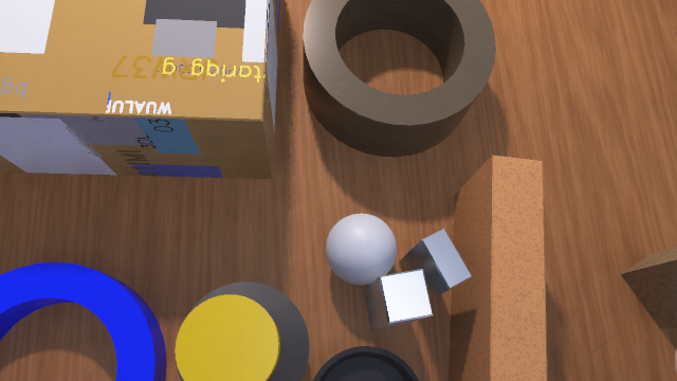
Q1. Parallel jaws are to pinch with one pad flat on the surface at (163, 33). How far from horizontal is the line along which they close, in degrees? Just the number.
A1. 90

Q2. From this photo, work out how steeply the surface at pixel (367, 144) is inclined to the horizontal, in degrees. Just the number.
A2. 90

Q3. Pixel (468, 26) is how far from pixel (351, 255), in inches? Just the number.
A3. 6.0

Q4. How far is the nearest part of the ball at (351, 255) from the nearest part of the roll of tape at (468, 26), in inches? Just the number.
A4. 1.8

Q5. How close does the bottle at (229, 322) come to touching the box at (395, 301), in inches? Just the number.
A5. 1.5

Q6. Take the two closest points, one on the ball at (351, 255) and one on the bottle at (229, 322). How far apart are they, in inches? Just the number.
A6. 1.3

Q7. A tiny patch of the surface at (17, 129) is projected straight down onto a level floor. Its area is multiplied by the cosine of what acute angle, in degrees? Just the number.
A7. 90

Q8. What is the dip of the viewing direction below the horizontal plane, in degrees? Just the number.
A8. 72

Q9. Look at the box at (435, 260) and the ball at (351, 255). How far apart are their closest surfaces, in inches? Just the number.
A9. 0.2

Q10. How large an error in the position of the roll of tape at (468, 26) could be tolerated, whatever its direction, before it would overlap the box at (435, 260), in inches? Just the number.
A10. 2.4

